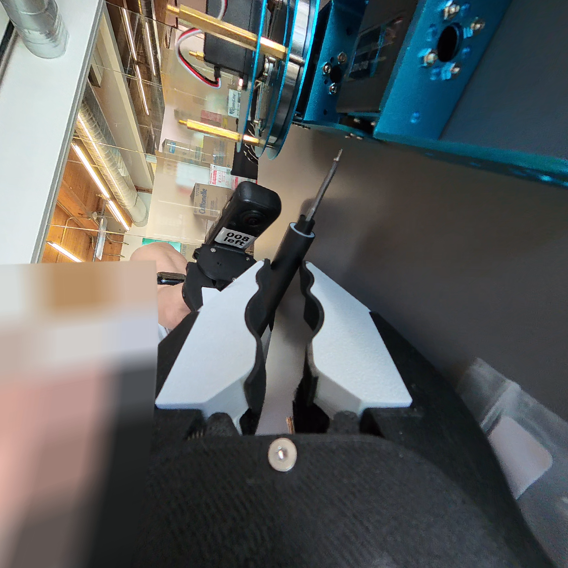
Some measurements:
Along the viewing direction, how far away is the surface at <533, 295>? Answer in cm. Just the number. 6.0
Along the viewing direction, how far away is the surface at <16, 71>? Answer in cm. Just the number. 220.9
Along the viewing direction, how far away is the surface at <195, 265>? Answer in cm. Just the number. 24.2
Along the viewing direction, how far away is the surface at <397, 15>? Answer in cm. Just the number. 8.1
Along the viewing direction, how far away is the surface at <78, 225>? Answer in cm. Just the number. 454.7
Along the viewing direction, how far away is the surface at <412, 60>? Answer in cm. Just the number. 7.4
